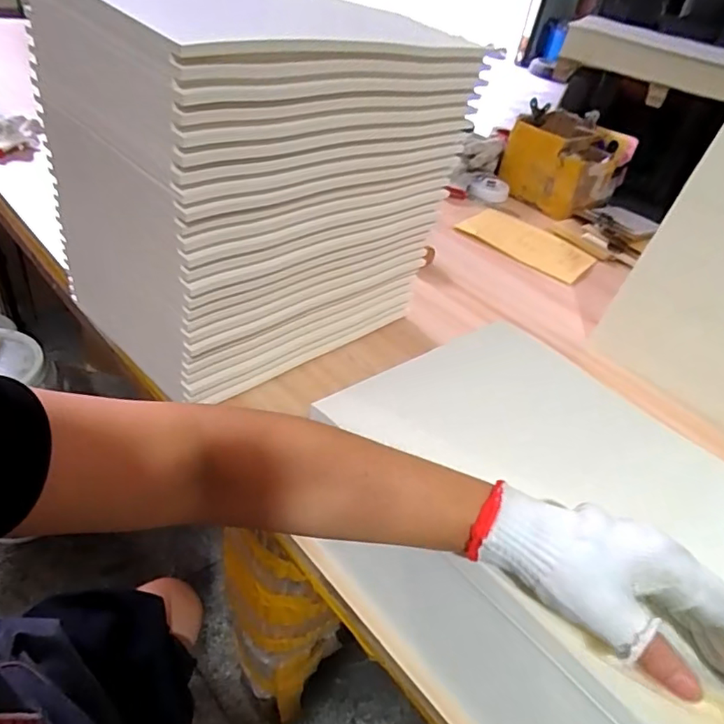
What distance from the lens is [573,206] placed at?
1225mm

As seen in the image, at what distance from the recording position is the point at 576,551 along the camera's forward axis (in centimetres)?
29.8

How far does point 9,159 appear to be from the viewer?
1.028 m

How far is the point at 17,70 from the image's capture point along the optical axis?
133.7 centimetres

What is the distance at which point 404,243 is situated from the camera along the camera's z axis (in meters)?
0.710

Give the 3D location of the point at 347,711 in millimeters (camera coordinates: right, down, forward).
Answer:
(-32, 739, 1119)

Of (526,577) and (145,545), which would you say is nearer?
(526,577)

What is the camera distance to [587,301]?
38.60 inches

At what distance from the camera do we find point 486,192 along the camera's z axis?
1.268 meters

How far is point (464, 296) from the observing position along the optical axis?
0.939 m

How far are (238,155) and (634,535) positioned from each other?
1.288 ft

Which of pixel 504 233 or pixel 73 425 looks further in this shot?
pixel 504 233

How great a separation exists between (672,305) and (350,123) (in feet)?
1.746

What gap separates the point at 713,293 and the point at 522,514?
59.6 cm

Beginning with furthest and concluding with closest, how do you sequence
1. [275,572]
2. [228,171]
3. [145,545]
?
[145,545]
[275,572]
[228,171]

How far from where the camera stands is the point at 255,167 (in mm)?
469

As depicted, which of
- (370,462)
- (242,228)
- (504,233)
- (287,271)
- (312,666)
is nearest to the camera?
(370,462)

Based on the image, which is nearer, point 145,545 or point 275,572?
point 275,572

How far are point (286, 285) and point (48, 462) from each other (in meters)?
0.340

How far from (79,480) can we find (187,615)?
57.5 centimetres

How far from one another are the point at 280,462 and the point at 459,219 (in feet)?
3.077

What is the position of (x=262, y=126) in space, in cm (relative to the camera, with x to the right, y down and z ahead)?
(-8.1, -18.8, 45.0)

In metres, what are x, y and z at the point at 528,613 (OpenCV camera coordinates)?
(0.102, 0.155, 0.330)
